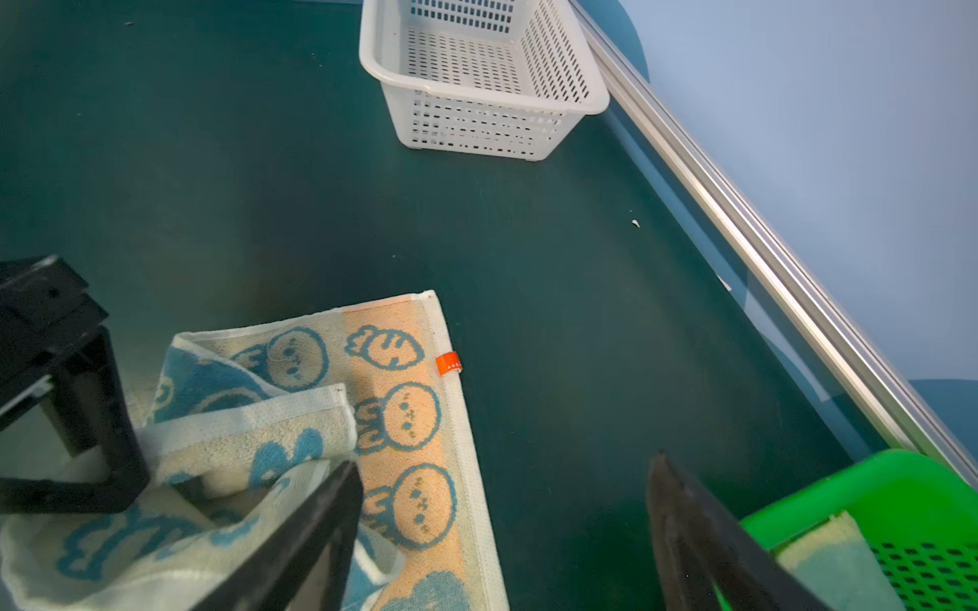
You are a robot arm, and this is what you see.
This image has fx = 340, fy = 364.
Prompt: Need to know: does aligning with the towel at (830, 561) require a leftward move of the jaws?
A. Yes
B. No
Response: B

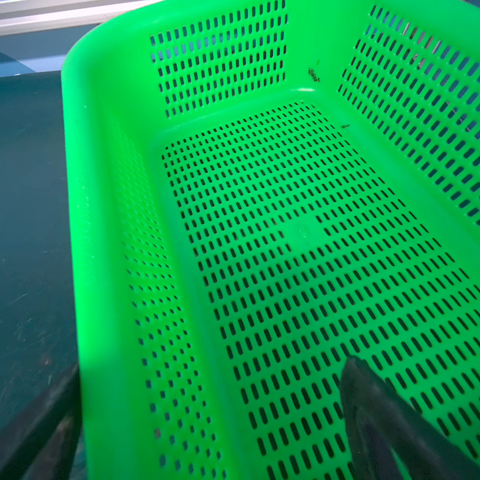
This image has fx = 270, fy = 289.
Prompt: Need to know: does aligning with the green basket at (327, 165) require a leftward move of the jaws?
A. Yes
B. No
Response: B

